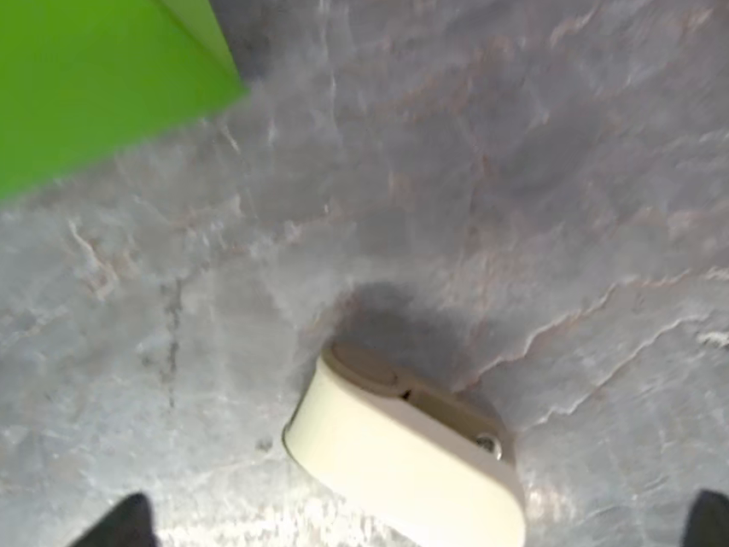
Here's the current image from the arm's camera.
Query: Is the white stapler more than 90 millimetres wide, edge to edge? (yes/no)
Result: no
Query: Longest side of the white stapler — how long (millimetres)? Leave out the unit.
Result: 65
